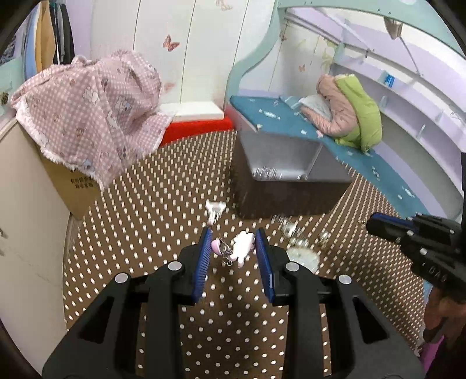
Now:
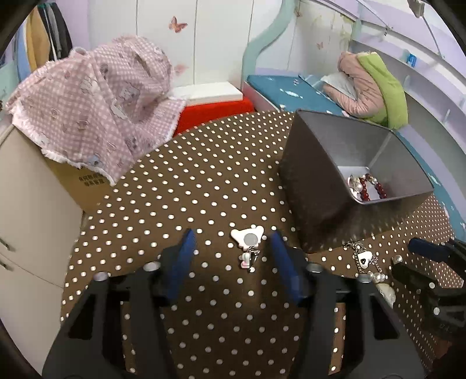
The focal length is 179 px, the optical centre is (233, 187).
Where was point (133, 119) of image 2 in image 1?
[124, 130]
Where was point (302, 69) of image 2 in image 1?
[283, 91]
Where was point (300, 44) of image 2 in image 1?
[282, 67]
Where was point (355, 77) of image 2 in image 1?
[331, 98]
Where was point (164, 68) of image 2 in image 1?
[154, 85]
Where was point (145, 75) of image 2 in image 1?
[138, 90]
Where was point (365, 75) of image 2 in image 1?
[341, 96]
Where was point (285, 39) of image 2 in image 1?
[268, 62]
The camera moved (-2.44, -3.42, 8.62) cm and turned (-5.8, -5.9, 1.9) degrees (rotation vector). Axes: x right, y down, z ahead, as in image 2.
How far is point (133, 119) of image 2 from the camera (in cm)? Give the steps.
Same point in image 1: (124, 130)
Lens distortion: too large to triangulate
Depth by eye ≈ 70.0 cm
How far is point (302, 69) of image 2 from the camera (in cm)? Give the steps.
Same point in image 1: (283, 91)
Lens distortion: too large to triangulate
Depth by eye ≈ 127.8 cm
